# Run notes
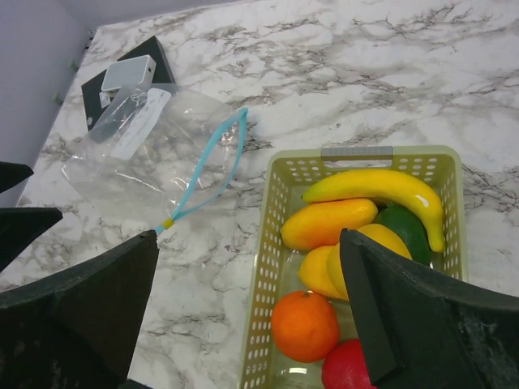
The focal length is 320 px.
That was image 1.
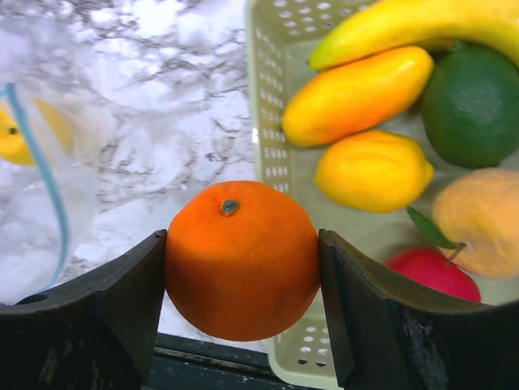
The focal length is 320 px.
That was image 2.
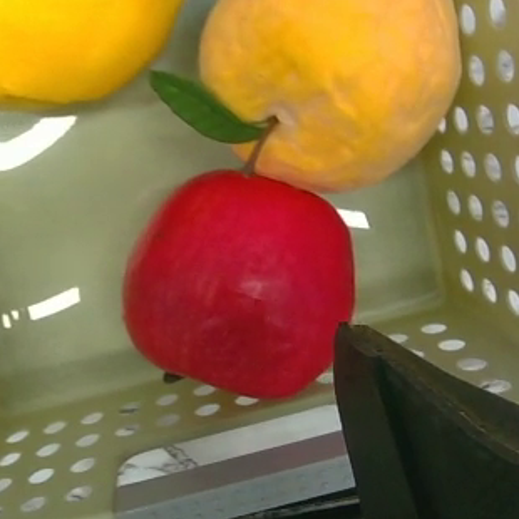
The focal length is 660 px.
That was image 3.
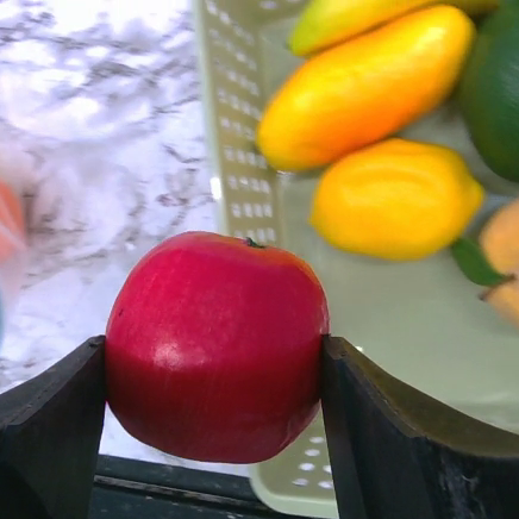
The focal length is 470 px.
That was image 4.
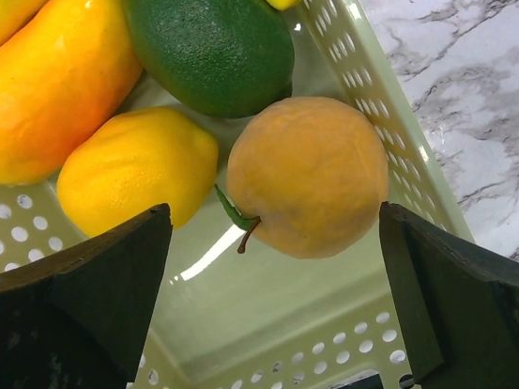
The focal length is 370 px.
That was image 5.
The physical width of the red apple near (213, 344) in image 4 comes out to 6.0 cm.
